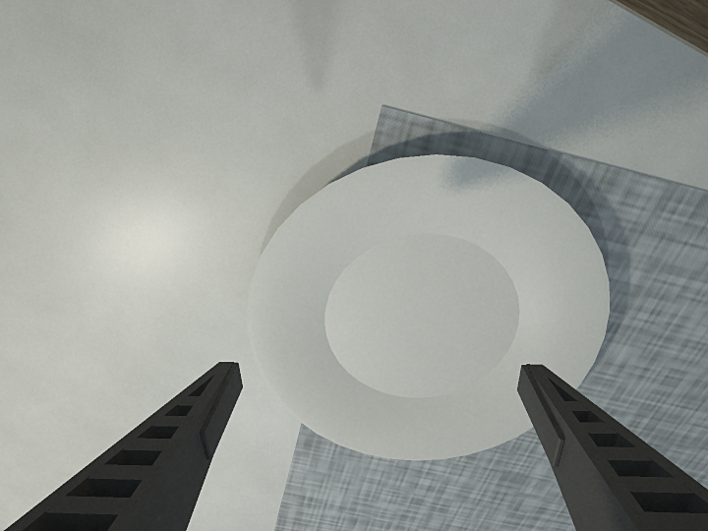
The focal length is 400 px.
Question: Which do the jaws come closer to, the spot at (136,218) or the plate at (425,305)?
Answer: plate

Question: How much does the wrist need to advance for the fingertips to be even with the spot at (637,278)? Give it in inches. A rough figure will do. Digits only.
Answer: 4

Question: Could you work out the full three-part move from my fingertips to the spot at (345,106)? Give it in inches. A rough figure will do. Digits only. Positive means right and up and forward.
Answer: [-1, 3, 4]

Question: So is the spot at (637,278) left of the fingers, or right of them?
Answer: right

